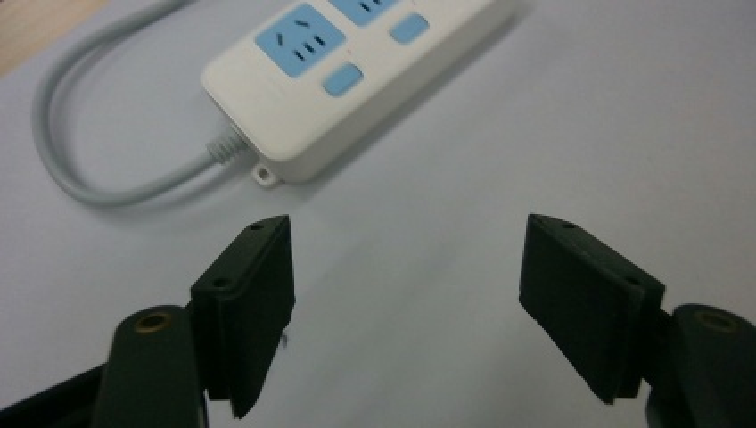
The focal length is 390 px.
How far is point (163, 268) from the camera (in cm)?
18.7
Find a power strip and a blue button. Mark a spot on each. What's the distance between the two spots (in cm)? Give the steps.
Power strip: at (318, 75), depth: about 18.1 cm
Blue button: at (345, 77), depth: about 17.9 cm
Offset in the image plane: about 1.3 cm
Depth offset = 18.1 - 17.9 = 0.2 cm
Distance = sqrt(offset in the image plane^2 + depth offset^2) = sqrt(1.3^2 + 0.2^2) = 1.3 cm
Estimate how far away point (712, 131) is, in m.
0.20
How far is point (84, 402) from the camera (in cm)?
6.2
